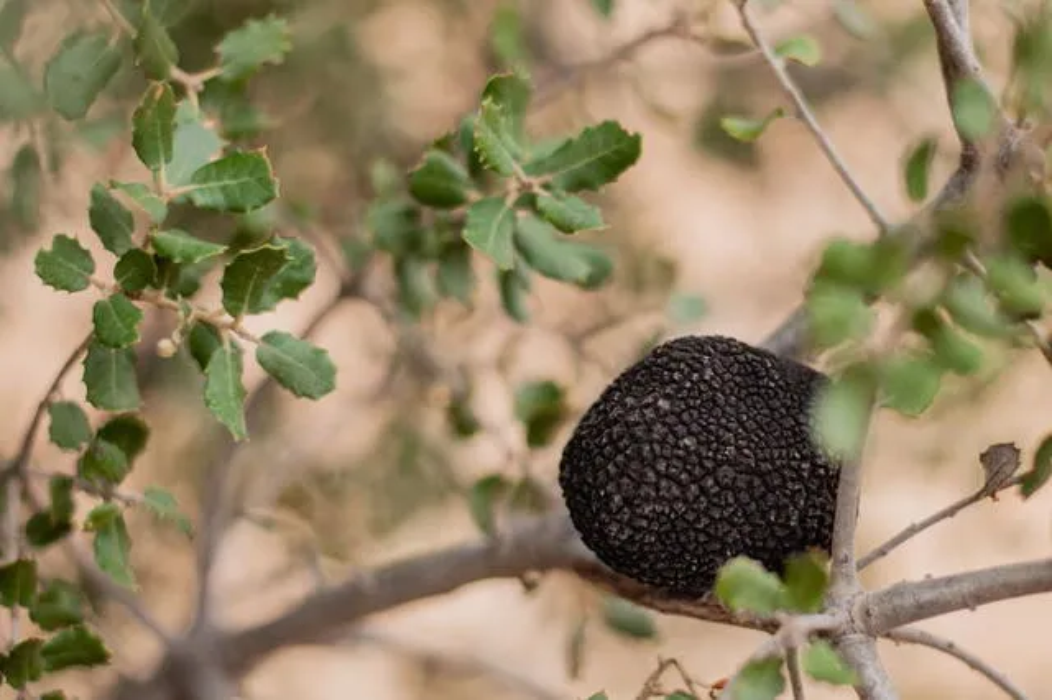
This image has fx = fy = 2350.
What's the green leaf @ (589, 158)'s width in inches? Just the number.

0.6

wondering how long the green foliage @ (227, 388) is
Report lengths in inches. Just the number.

0.9

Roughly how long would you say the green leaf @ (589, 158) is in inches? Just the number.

1.2

